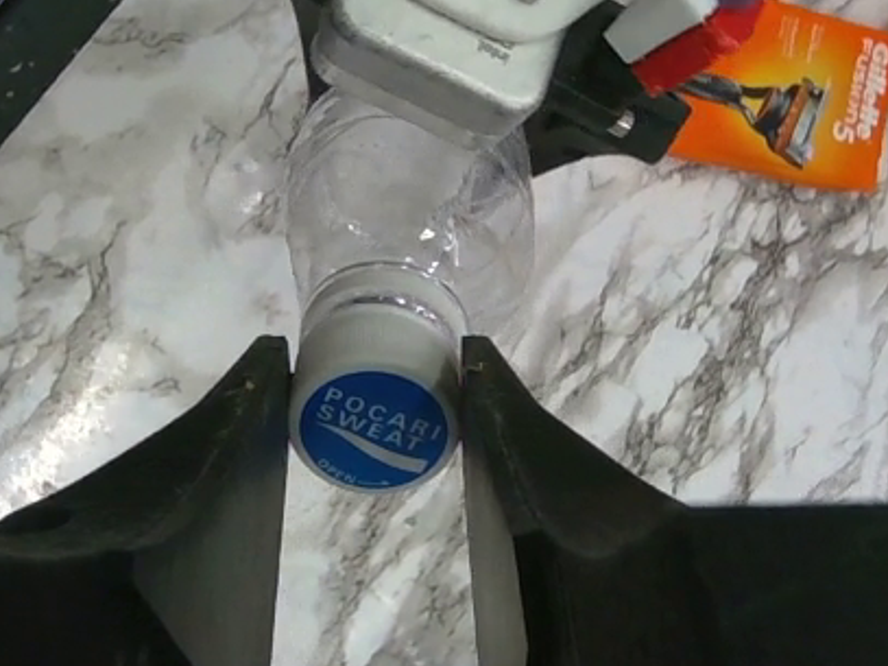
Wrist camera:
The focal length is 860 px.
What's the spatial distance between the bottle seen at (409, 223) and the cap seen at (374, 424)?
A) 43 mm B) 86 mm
A
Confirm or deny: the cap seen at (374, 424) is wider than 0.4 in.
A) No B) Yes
B
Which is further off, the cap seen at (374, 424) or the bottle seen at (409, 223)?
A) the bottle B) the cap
A
